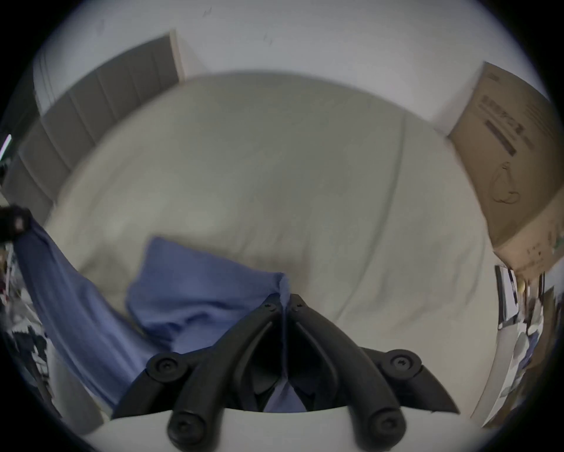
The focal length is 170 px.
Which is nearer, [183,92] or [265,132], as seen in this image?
[265,132]

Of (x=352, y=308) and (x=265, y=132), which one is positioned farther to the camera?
(x=265, y=132)

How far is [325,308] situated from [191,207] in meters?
0.203

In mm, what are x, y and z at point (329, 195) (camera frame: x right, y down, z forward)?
(63, -41, 213)

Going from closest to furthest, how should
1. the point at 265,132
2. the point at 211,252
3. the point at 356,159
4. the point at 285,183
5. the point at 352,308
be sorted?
the point at 352,308
the point at 211,252
the point at 285,183
the point at 356,159
the point at 265,132

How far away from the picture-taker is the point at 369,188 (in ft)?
0.730

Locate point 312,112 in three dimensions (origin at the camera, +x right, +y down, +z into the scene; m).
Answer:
(0.071, -0.267, 0.331)

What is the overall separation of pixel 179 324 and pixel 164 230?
120 millimetres

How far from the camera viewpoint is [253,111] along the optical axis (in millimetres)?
332

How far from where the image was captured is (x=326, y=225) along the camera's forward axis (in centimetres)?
19.3

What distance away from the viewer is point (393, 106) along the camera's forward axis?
44.7 centimetres

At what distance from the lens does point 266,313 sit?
8.4 centimetres

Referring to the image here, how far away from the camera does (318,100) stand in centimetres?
37.5

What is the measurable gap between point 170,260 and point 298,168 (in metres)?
0.210

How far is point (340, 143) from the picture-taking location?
272mm

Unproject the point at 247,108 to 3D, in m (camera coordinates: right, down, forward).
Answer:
(-0.085, -0.289, 0.341)

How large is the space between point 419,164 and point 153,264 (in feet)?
1.633

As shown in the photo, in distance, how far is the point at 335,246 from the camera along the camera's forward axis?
18.1 cm

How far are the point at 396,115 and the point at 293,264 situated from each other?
600 millimetres

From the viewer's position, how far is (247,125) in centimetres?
29.6

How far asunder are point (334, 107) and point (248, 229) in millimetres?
398

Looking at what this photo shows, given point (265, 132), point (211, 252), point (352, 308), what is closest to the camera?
point (352, 308)

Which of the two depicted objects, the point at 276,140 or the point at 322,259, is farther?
the point at 276,140
